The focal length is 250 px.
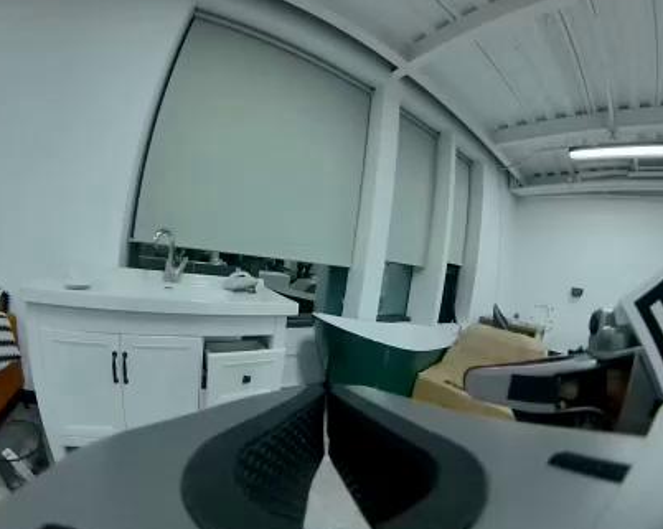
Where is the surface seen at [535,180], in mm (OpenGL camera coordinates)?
(3618, 1488, -3618)

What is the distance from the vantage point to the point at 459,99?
7.683ft

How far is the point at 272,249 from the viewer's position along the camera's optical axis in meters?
1.708

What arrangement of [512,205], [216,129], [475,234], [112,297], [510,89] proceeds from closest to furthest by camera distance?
[112,297] < [216,129] < [510,89] < [475,234] < [512,205]

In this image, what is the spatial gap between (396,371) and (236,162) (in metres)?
1.596

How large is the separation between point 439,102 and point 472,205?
57.41 inches

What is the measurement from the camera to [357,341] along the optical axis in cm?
124.6

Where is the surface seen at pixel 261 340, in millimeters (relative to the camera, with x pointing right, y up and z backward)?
(-328, -358, -1116)

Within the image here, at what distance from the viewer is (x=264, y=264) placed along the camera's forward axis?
1.873 meters

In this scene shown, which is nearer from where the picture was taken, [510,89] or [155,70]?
[155,70]

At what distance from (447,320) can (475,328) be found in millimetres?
1567

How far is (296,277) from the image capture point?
2.278 meters

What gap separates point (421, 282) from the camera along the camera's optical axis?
270.8 centimetres

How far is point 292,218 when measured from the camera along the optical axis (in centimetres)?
176.7

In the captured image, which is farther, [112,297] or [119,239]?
[119,239]

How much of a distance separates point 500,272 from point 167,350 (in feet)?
14.232

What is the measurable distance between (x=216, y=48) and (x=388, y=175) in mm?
1651

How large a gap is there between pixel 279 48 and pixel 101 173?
1574mm

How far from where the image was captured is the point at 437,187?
2.674m

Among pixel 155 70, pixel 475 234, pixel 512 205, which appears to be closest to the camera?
pixel 155 70

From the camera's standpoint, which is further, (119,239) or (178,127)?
(178,127)

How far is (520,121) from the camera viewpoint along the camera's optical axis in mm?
2464

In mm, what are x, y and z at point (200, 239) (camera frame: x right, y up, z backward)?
(-814, 155, -1433)
